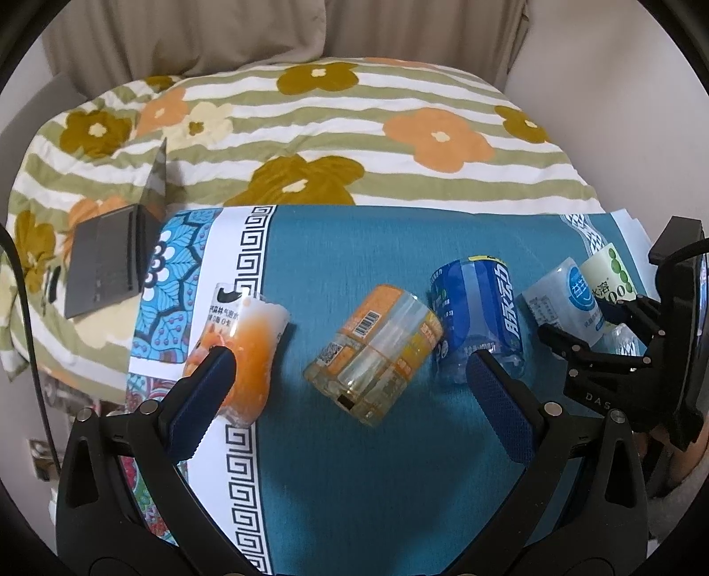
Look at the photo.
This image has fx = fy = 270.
Query: How far does the orange barcode cup at (377, 349) lie from the point of view of this shot, in cm?
Result: 15.0
Query: Hey, which is nearer the camera, the flowered quilt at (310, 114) or the orange peach cup at (244, 349)?
Result: orange peach cup
Query: To grasp the orange barcode cup at (377, 349), what opening width is needed, in cm?
Result: 5.3
Query: How far off is the teal tablecloth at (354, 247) from whoever took this picture, in cm?
Result: 24.6
